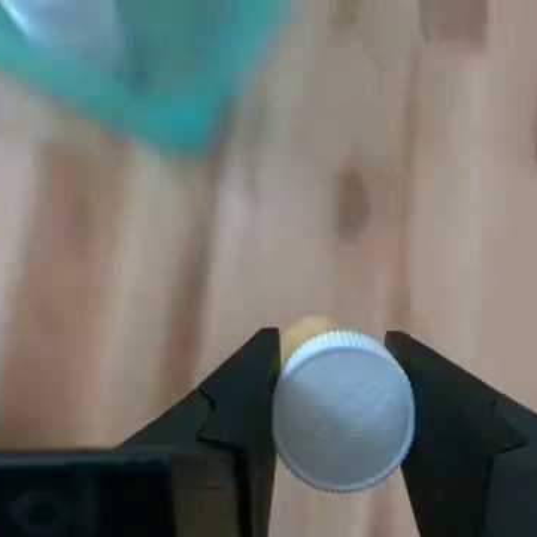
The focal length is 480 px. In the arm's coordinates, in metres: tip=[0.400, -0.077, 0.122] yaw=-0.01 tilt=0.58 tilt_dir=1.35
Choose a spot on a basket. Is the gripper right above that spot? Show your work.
Basket: at (172, 103)
Spot straight below the gripper: (339, 356)
Error right in the image ≈ -0.060 m
Error up in the image ≈ 0.142 m
Image right, in the arm's axes = (cos(yaw), sin(yaw)) = (cos(-0.01), sin(-0.01)) = (1.000, -0.010)
Image up, in the arm's axes = (-sin(yaw), cos(yaw)) = (0.010, 1.000)
Move = error right × image right + error up × image up = -0.060 × (1.000, -0.010) + 0.142 × (0.010, 1.000) = (-0.059, 0.143) m
Target = tip + move = (0.400, -0.077) + (-0.059, 0.143) = (0.341, 0.066) m
Distance to move = √((-0.059)² + 0.143²) = 0.155 m
Lined up (within 0.02 m)? 0.155 ≥ 0.02, so no
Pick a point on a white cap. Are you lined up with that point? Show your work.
White cap: at (345, 378)
Spot straight below the gripper: (339, 356)
Error right in the image ≈ -0.005 m
Error up in the image ≈ -0.004 m
Image right, in the arm's axes = (cos(yaw), sin(yaw)) = (cos(-0.01), sin(-0.01)) = (1.000, -0.010)
Image up, in the arm's axes = (-sin(yaw), cos(yaw)) = (0.010, 1.000)
Move = error right × image right + error up × image up = -0.005 × (1.000, -0.010) + (-0.004) × (0.010, 1.000) = (-0.005, -0.004) m
Target = tip + move = (0.400, -0.077) + (-0.005, -0.004) = (0.395, -0.081) m
Distance to move = √((-0.005)² + (-0.004)²) = 0.006 m
Lined up (within 0.02 m)? 0.006 < 0.02, so yes
